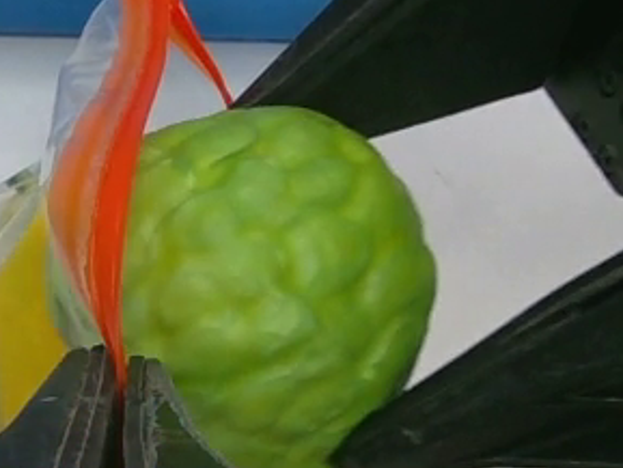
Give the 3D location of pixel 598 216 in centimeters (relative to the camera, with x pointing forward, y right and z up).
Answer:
(59.7, 16.7, 0.9)

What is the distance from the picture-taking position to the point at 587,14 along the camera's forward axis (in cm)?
20.7

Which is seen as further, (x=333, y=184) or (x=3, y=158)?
(x=3, y=158)

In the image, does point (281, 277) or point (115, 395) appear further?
point (281, 277)

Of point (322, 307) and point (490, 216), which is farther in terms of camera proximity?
point (490, 216)

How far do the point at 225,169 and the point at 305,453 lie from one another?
0.167 ft

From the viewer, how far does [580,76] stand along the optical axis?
21.4 cm

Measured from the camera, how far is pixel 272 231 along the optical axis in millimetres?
157

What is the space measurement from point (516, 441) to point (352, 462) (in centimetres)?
2.8

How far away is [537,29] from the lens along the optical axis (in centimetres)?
20.7

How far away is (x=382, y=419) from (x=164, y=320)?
0.139ft

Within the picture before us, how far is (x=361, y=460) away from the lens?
16.5 centimetres

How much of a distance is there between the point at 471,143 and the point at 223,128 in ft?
1.408

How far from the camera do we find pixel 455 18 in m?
0.192

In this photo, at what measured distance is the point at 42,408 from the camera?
0.110 m

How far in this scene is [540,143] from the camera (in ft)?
2.013

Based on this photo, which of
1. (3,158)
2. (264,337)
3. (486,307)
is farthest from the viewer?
(486,307)

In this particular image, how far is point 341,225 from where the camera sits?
0.162m

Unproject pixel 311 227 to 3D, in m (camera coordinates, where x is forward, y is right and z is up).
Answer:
(0.159, -0.001, 0.001)

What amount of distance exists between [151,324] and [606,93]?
0.370 ft

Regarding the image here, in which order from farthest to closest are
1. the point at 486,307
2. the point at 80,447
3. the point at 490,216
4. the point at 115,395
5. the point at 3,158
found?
the point at 490,216
the point at 486,307
the point at 3,158
the point at 115,395
the point at 80,447

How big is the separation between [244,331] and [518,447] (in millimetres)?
56

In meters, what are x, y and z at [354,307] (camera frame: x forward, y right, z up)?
(0.160, 0.006, -0.012)
